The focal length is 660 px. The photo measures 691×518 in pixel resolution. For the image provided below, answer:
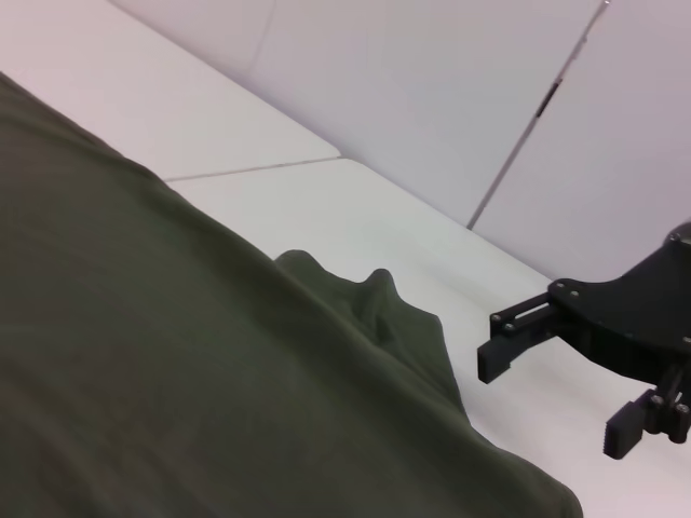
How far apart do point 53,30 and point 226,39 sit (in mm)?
242

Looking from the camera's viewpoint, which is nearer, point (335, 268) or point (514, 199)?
point (335, 268)

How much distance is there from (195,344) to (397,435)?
0.428 ft

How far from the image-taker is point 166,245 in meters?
0.464

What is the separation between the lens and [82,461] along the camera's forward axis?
0.932ft

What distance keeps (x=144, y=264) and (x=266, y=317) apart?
0.284 feet

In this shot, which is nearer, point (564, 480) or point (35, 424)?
point (35, 424)

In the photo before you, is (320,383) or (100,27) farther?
(100,27)

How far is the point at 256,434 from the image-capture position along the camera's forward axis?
0.346 metres

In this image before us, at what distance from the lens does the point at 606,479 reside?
0.459 metres

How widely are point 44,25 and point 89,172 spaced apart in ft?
1.191

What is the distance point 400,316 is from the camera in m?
0.517

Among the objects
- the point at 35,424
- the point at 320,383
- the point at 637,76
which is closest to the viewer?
the point at 35,424

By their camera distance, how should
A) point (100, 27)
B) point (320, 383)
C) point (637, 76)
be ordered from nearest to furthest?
point (320, 383) → point (637, 76) → point (100, 27)

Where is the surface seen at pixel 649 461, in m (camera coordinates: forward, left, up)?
(0.507, -0.237, -0.152)

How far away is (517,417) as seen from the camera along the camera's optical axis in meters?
0.481

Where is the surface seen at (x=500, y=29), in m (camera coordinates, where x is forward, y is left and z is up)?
(0.759, -0.186, 0.268)

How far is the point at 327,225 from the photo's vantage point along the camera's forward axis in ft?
2.105

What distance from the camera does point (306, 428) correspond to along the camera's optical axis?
36.6cm

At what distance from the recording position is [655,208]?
727 mm

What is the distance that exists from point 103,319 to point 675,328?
1.016ft

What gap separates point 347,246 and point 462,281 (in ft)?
0.447

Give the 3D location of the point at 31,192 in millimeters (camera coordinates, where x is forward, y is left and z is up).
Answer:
(447, 206, 48)
